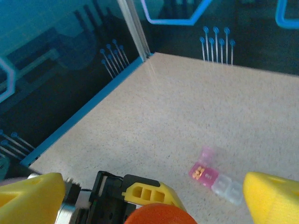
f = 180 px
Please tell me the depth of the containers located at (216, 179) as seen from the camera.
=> It's about 0.386 meters away.
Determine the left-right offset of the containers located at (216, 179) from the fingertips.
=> Close to 0.137 meters right.
